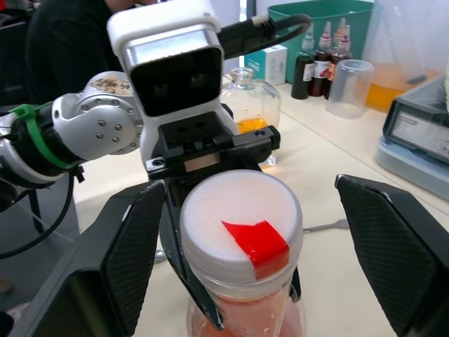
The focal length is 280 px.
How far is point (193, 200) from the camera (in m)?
0.094
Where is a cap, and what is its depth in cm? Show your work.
Position in the image: (245, 199)
Edge pixels: (241, 170), (241, 295)
Size in pixels = 295 − 170 = 125 px
Physical size ≈ 4.3 cm
Distance = focal length × physical size ÷ size in pixels = 280 × 4.3 ÷ 125 = 9.6 cm
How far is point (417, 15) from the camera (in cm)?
42.2
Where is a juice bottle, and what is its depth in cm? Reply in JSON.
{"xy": [317, 88], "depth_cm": 57.0}
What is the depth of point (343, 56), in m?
0.522
